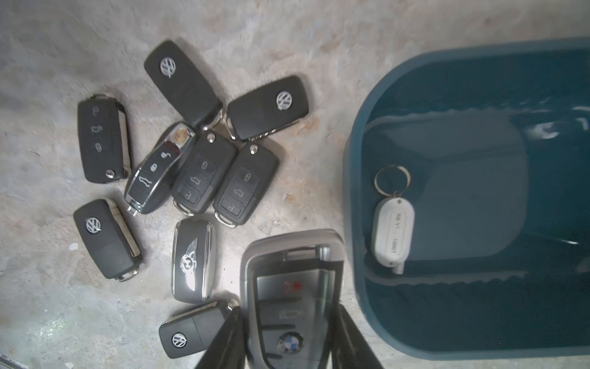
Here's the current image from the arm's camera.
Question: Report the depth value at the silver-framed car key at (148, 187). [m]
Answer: Roughly 0.172 m.

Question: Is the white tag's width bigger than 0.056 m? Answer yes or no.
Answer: No.

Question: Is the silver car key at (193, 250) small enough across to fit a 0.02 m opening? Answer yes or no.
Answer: No.

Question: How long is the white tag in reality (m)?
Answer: Roughly 0.055 m.

